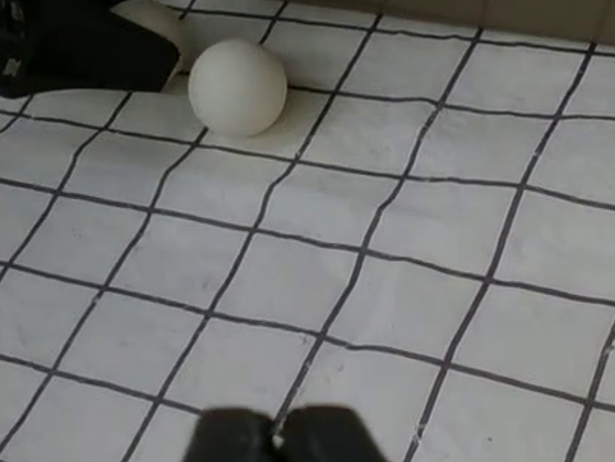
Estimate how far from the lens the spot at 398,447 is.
It's 46.3 centimeters away.
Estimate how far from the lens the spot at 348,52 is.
It's 60.9 centimeters away.
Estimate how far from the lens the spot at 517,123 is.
It's 55.0 centimeters away.
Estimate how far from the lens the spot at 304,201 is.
It's 55.3 centimeters away.
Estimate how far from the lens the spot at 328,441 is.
It's 10.9 centimeters away.
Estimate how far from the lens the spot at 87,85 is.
It's 58.1 centimeters away.
